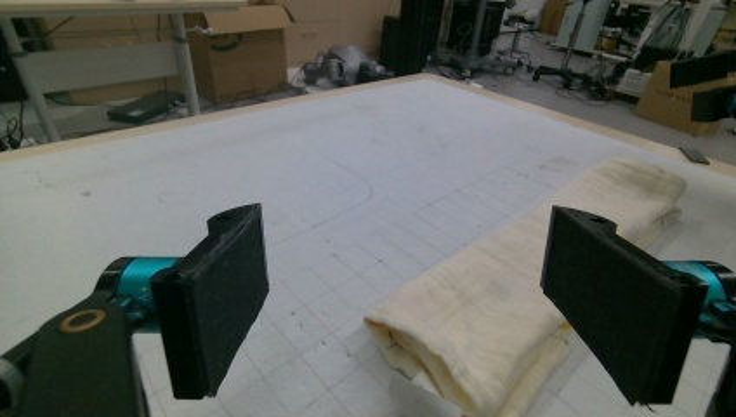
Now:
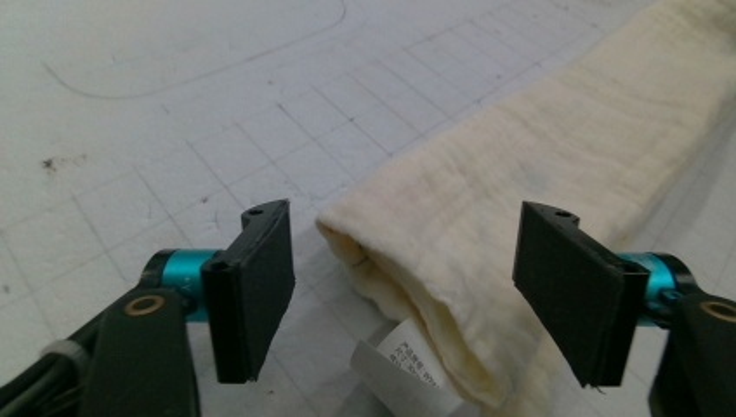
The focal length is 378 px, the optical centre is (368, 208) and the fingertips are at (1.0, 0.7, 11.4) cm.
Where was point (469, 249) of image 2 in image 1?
[460, 335]
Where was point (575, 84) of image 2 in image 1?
[527, 229]
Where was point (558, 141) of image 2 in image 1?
[516, 266]
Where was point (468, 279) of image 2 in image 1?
[459, 352]
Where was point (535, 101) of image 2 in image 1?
[499, 241]
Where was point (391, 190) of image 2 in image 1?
[407, 298]
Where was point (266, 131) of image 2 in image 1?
[327, 270]
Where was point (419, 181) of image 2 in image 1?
[424, 294]
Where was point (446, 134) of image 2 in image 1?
[441, 266]
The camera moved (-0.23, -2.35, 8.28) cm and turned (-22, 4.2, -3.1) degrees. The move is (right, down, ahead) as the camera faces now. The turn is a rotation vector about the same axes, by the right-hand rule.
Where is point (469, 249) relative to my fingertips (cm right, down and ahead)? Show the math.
In image 1: (460, 335)
Lens distortion: small
Corrected for the turn = (460, 335) rotated by (22, -4.2, 3.1) degrees = (424, 188)
Shift in y = 188 - 249 = -61 px
Pixels from centre = 188 - 208 = -20 px
Depth = (focal length · move down - pixels from centre · move ahead) / shift = (378 · (-2.35) - (-20) · 8.28) / (-61) = (-888.3 - (-165.6)) / (-61) = -722.7 / (-61) = 11.8 cm
Right of the camera = (x - centre x) · depth / focal length = (469 - 368) · 11.8 / 378 = 3.2 cm
Down from the camera = (y - centre y) · depth / focal length = (249 - 208) · 11.8 / 378 = 1.3 cm
From the fingertips = (right, down, depth) - fingertips = (3.2, 1.3, 11.8) - (1.0, 0.7, 11.4) = (2.2, 0.6, 0.4) cm
Between the fingers? maybe
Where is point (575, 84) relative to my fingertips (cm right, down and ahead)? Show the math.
In image 1: (527, 229)
Lens distortion: small
Corrected for the turn = (527, 229) rotated by (22, -4.2, 3.1) degrees = (505, 89)
Shift in x = 505 - 575 = -70 px
Pixels from centre = 505 - 368 = 137 px
Depth = (focal length · move right - pixels from centre · move ahead) / shift = (378 · (-0.23) - 137 · 8.28) / (-70) = (-86.94 - 1134.36) / (-70) = -1221.3 / (-70) = 17.4 cm
Right of the camera = (x - centre x) · depth / focal length = (575 - 368) · 17.4 / 378 = 9.5 cm
Down from the camera = (y - centre y) · depth / focal length = (84 - 208) · 17.4 / 378 = -5.7 cm
From the fingertips = (right, down, depth) - fingertips = (9.5, -5.7, 17.4) - (1.0, 0.7, 11.4) = (8.5, -6.4, 6.0) cm
Between the fingers? no
